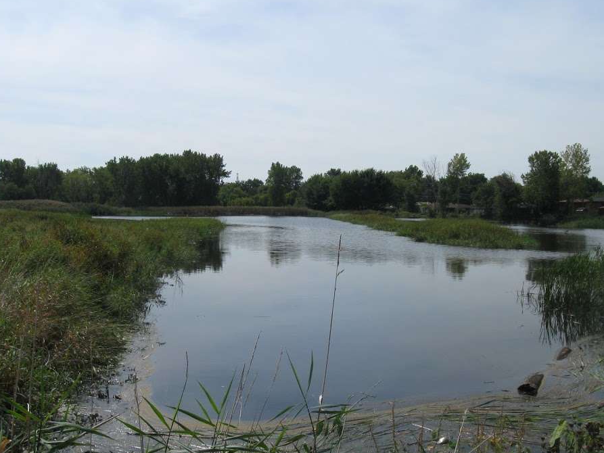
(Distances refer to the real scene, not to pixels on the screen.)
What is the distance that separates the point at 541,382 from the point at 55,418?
5583mm

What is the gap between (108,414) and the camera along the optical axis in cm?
527

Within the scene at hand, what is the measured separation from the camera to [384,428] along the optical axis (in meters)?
4.87

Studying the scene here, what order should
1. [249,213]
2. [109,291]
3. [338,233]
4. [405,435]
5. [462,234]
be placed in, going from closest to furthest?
[405,435] < [109,291] < [462,234] < [338,233] < [249,213]

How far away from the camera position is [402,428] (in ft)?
16.3

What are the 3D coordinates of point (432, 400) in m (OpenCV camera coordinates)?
(1.51, 2.02, 6.08)

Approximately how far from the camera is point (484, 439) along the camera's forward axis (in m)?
3.45

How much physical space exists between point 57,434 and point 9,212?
18.7 meters

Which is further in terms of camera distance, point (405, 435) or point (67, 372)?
point (67, 372)

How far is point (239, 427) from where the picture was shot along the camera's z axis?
4.89 m

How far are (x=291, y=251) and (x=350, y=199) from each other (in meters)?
55.7

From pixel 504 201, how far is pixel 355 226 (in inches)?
925

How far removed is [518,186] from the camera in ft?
207

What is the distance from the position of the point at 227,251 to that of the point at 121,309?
45.3 ft

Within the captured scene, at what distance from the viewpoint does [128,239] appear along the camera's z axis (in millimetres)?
15093

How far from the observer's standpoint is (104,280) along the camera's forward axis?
10225 mm

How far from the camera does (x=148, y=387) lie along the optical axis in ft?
20.7

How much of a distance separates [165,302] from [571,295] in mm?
8543

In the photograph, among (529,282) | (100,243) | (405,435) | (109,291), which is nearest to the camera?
(405,435)

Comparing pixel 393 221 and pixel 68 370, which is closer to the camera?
pixel 68 370

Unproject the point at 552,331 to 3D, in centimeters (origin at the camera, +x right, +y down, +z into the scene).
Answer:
(461, 193, 963)

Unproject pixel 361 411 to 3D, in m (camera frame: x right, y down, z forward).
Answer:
(0.63, 1.96, 5.57)

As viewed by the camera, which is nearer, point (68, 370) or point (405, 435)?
point (405, 435)
